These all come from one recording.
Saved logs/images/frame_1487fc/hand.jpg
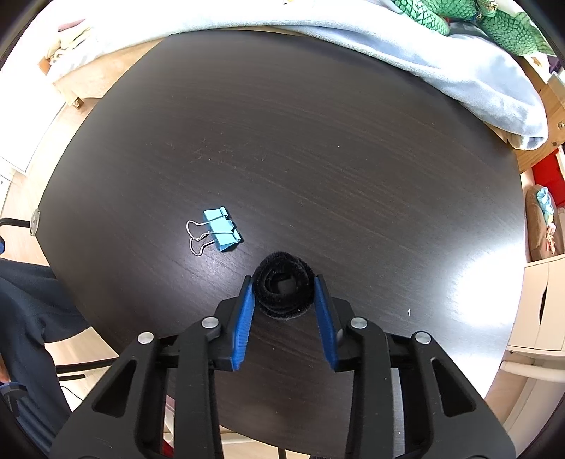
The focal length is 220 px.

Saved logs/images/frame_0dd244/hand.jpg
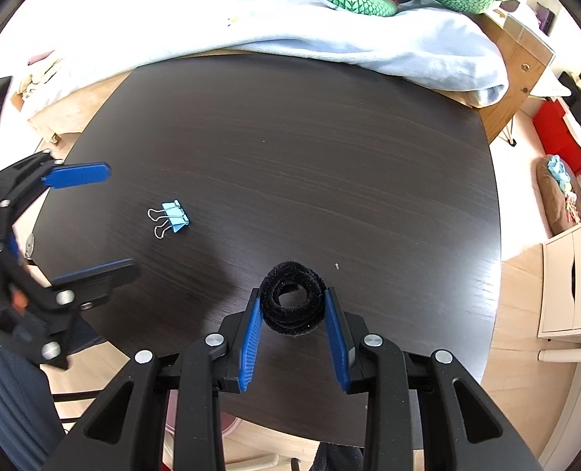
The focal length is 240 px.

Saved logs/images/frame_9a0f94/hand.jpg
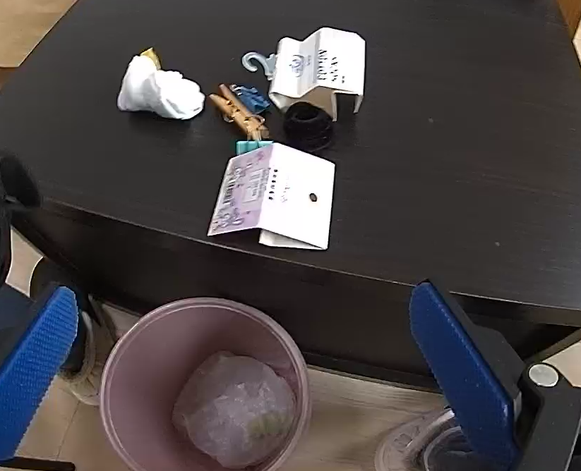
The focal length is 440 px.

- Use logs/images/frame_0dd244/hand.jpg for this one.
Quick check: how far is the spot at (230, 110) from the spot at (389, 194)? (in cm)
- about 18.3 cm
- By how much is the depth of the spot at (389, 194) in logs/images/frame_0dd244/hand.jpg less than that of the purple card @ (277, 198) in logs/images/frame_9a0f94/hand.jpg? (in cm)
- 8.0 cm
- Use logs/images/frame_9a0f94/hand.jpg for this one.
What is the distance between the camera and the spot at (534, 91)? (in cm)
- about 31.4 cm
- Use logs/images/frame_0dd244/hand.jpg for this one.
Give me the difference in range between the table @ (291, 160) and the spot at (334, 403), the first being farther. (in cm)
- about 6.4 cm
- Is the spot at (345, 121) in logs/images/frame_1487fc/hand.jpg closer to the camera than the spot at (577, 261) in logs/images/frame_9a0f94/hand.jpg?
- yes
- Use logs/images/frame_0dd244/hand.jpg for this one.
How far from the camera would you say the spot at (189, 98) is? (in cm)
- about 24.3 cm
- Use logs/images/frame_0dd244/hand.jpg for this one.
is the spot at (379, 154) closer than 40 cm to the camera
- yes
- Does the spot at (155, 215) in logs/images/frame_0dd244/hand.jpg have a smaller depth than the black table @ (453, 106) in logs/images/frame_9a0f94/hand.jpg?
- yes
